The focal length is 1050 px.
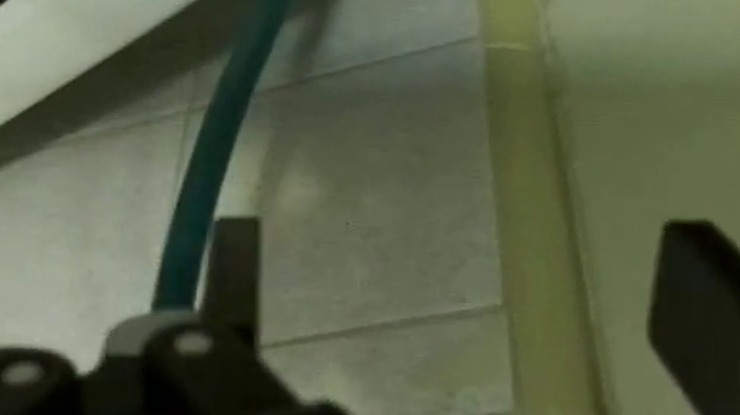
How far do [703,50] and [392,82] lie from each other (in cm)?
9.7

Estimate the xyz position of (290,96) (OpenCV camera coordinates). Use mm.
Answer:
(-29, -39, 372)

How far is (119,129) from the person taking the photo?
1.306 ft

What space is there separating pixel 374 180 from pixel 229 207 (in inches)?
2.01

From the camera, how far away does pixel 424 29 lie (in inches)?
14.62

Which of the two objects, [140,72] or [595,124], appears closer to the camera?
[595,124]

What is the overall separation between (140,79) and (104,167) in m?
0.045

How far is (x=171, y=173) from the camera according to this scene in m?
0.372

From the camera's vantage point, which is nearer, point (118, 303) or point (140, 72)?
point (118, 303)

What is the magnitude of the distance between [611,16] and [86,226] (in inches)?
7.61

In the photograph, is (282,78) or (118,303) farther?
(282,78)

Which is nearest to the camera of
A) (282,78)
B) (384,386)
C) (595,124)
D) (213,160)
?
(213,160)

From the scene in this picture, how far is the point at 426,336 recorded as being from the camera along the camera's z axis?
0.289 metres

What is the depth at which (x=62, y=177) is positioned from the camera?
15.44 inches

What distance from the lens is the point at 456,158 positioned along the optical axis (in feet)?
1.070

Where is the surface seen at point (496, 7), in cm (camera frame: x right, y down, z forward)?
(4.3, -6.9, 36.7)

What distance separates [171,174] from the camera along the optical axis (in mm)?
372

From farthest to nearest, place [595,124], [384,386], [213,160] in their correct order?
1. [595,124]
2. [384,386]
3. [213,160]

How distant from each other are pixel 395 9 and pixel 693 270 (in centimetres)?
24.4

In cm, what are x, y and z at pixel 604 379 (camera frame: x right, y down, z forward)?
(5.7, 4.3, 27.1)

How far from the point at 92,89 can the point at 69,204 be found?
0.062 m

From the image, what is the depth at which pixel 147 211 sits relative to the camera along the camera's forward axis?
36.4cm

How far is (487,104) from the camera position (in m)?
0.337
